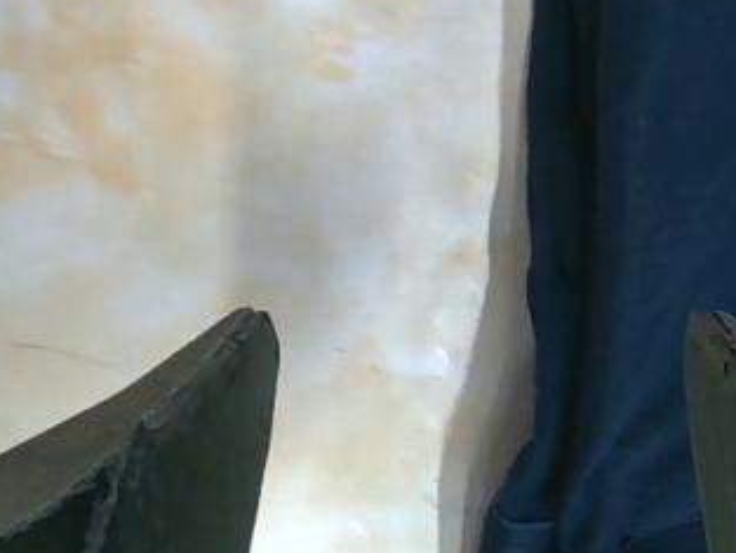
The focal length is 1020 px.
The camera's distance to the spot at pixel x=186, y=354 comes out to 122 millimeters.
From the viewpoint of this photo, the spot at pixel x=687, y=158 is 200 millimeters away.
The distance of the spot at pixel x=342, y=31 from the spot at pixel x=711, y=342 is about 97 millimeters.
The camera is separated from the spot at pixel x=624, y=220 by 196 millimeters.
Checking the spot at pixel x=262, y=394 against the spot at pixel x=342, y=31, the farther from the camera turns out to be the spot at pixel x=342, y=31.
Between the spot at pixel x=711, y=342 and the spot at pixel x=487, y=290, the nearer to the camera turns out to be the spot at pixel x=711, y=342.
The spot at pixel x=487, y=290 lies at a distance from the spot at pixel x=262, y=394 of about 78 millimeters.
